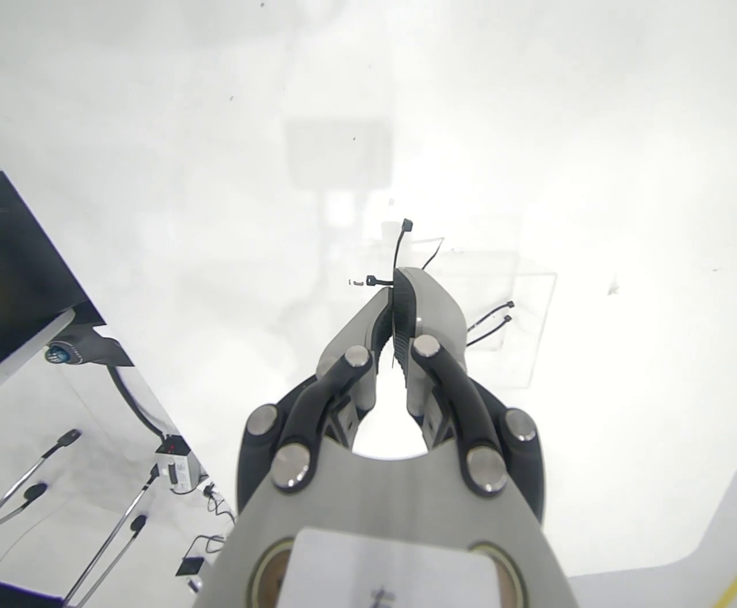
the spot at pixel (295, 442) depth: 61 millimetres
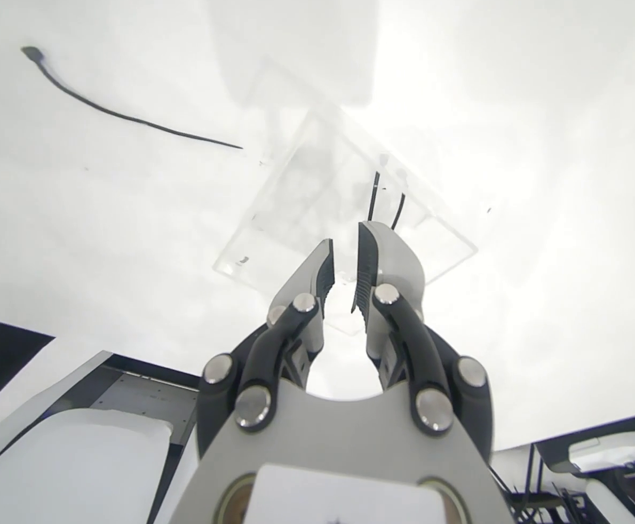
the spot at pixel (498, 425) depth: 338 millimetres
